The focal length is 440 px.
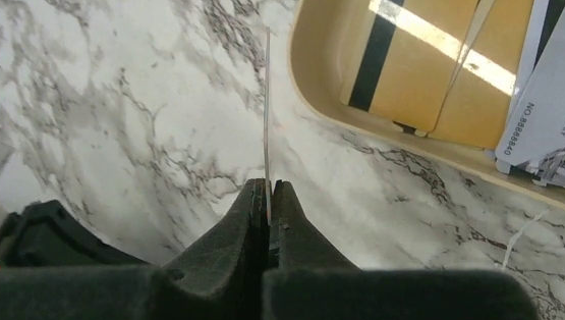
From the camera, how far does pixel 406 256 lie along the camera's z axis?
0.237 m

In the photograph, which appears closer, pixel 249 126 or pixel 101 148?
pixel 249 126

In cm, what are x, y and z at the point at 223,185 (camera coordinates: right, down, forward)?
(-4.0, 1.7, 30.0)

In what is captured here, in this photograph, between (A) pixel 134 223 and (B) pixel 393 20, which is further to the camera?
(A) pixel 134 223

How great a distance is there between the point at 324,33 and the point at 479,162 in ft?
0.334

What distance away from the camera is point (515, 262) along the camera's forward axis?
210mm

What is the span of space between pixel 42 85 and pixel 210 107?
0.207 meters

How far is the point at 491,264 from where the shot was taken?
8.48 inches

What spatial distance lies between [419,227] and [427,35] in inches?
3.89

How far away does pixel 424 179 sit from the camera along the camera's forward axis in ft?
0.757

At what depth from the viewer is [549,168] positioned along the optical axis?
18.7 cm

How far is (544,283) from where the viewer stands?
0.204m

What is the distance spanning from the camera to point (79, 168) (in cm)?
38.2

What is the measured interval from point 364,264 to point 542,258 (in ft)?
0.288

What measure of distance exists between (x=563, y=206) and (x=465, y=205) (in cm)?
6.0

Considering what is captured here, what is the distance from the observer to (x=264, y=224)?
0.102 metres

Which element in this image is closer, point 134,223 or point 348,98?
point 348,98

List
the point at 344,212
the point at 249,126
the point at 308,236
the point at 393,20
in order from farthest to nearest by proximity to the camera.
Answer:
1. the point at 249,126
2. the point at 344,212
3. the point at 393,20
4. the point at 308,236

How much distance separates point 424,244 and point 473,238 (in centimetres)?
2.5

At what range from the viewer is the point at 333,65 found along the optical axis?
0.240 metres

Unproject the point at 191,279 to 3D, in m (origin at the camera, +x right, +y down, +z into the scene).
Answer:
(-0.014, 0.018, 0.069)

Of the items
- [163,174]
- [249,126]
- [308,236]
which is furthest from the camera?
[163,174]

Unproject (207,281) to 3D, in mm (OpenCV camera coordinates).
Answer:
(-11, 18, 68)
